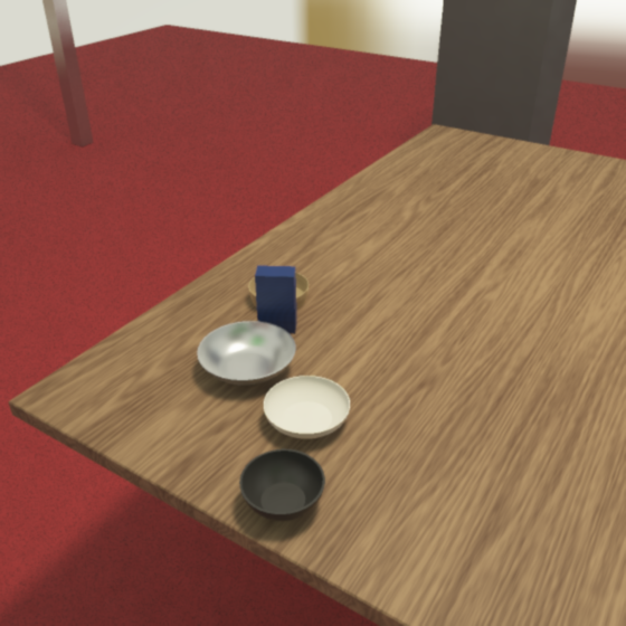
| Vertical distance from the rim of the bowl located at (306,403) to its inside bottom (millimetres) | 29 |
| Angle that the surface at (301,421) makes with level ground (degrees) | 0 |
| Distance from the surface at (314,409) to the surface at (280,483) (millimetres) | 153 |
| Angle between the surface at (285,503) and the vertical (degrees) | 90 |
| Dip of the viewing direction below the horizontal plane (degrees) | 34 |
